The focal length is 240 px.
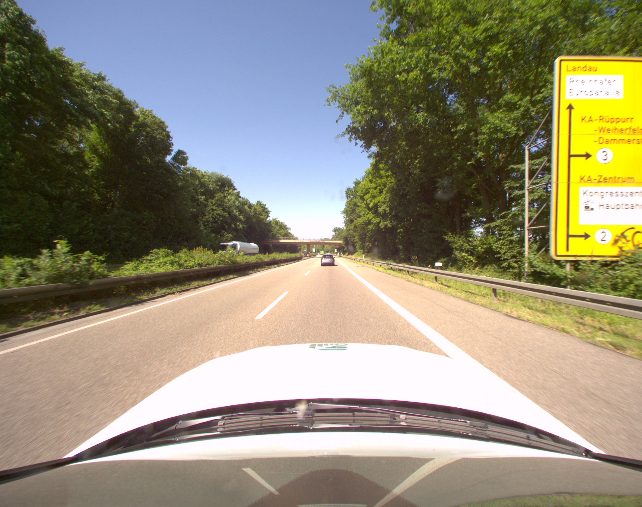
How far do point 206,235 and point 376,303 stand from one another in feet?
161

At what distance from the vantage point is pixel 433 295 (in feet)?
28.0

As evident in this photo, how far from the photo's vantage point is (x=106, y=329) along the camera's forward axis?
5.02 metres

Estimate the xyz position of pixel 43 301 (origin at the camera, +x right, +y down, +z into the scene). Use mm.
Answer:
(-7027, 1214, 5993)

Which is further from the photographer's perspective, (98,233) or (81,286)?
(98,233)

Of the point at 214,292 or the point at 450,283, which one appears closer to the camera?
the point at 214,292

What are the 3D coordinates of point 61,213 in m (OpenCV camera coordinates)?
(-24.57, -3.54, 22.33)

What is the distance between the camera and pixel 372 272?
19042 mm

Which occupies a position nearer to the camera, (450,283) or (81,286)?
(81,286)

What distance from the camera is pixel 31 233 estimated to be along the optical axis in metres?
18.8

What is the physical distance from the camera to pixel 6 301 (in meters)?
5.13

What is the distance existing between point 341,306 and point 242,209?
199ft

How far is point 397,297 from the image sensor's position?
8.21m

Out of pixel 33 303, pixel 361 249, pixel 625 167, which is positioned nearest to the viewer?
pixel 33 303

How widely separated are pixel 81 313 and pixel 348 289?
836 cm

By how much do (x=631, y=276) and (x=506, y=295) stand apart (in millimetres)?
2781

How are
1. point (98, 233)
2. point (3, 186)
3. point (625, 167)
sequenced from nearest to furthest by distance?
point (625, 167), point (3, 186), point (98, 233)

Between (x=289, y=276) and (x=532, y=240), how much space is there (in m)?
12.8

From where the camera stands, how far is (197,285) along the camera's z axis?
458 inches

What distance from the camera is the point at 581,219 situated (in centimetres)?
632

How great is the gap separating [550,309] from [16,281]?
41.2 feet

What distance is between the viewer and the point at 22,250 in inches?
719

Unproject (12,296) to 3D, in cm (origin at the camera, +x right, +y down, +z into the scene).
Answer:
(-682, 97, 524)
